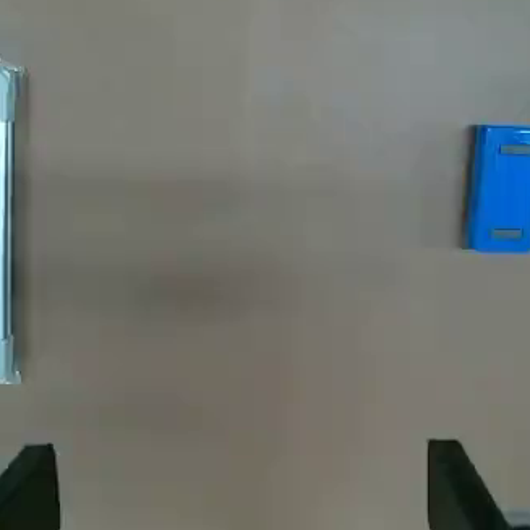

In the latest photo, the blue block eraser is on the right.
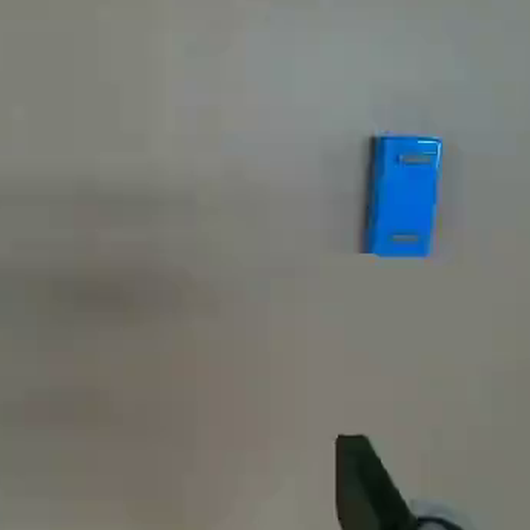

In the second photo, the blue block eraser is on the right.
